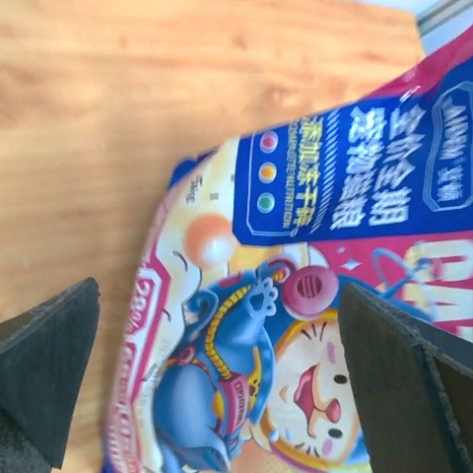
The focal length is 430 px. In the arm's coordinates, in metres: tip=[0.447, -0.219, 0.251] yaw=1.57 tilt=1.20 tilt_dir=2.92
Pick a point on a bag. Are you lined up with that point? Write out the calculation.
Bag: pixel (383, 196)
Where the gripper would land if lowered vertically: (72, 323)
Error right in the picture ~ 0.120 m
Error up in the picture ~ 0.066 m
Picture right, in the arm's axes = (cos(yaw), sin(yaw)) = (cos(1.57), sin(1.57)) = (0.001, 1.000)
Picture up, in the arm's axes = (-sin(yaw), cos(yaw)) = (-1.000, 0.001)
Move = error right * picture right + error up * picture up = 0.120 * (0.001, 1.000) + 0.066 * (-1.000, 0.001) = (-0.066, 0.120) m
Goal = tip + move = (0.447, -0.219) + (-0.066, 0.120) = (0.381, -0.099) m
Distance to move = sqrt((-0.066)**2 + 0.120**2) = 0.137 m
Lined up (within 0.02 m)? 0.137 >= 0.02, so no
